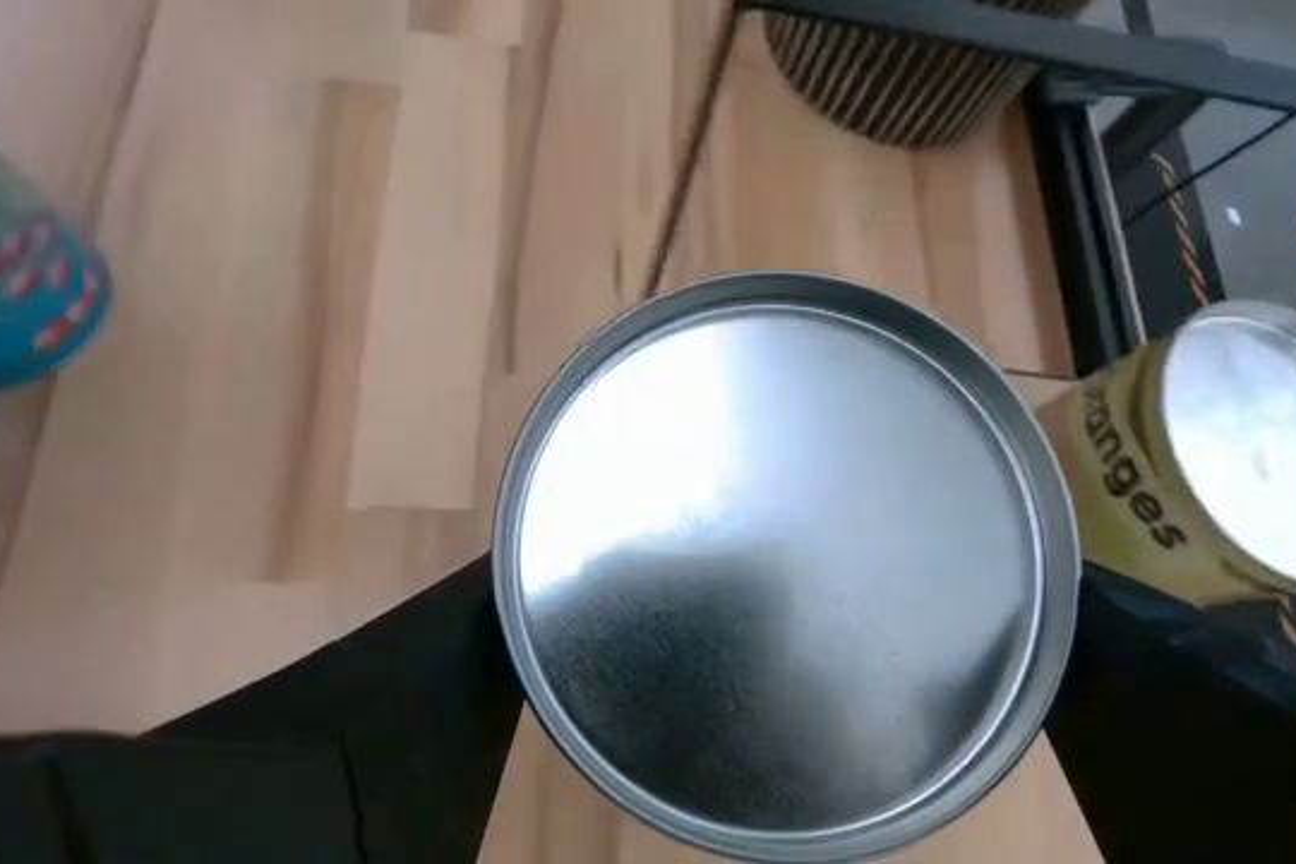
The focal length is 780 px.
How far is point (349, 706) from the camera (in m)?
0.062
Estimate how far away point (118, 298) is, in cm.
26.5
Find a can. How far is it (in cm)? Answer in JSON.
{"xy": [786, 565], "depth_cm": 10.5}
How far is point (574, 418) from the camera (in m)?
0.106
